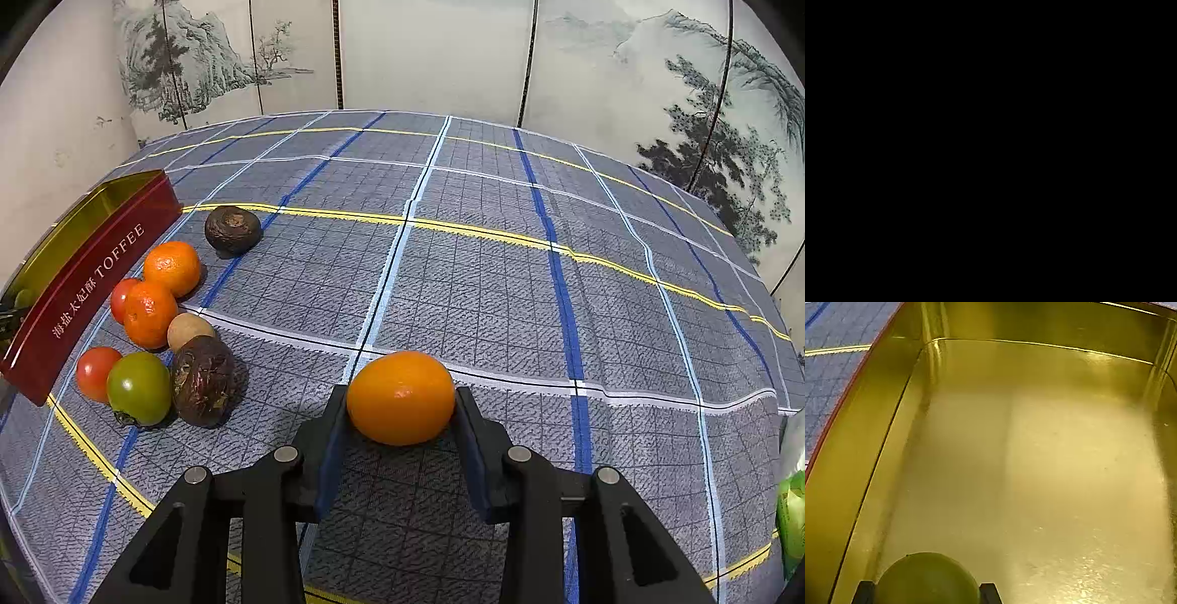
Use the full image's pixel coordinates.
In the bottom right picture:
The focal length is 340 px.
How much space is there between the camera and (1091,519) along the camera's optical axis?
0.15 m

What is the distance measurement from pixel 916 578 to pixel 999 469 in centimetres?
8.1

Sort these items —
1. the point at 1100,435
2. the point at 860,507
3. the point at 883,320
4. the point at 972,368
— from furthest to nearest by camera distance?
the point at 883,320
the point at 972,368
the point at 1100,435
the point at 860,507

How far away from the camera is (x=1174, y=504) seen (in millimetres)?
155

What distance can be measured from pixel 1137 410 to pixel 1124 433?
25mm

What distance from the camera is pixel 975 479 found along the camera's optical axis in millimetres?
160

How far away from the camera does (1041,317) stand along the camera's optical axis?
208 millimetres

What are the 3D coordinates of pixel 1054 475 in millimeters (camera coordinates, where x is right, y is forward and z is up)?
(31, 163, -10)

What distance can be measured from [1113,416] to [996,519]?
95 mm

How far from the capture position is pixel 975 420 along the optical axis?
0.602 ft

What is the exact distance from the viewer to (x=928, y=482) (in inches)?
6.25

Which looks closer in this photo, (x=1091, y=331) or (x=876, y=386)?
(x=876, y=386)

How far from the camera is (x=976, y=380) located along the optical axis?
0.20 m

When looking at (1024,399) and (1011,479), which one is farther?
(1024,399)

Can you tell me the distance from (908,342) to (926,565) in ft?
0.44

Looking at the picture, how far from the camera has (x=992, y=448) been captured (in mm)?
172

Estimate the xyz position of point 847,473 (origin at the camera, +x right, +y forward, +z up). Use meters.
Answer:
(-0.058, 0.129, -0.008)

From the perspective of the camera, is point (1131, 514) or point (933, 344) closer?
point (1131, 514)

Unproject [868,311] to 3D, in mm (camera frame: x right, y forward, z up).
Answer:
(-101, 271, 129)

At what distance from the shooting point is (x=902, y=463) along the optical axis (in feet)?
0.54

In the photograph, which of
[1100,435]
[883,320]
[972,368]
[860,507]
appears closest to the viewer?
[860,507]

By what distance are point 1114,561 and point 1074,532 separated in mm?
23

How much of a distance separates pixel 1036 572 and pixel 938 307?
0.545 feet
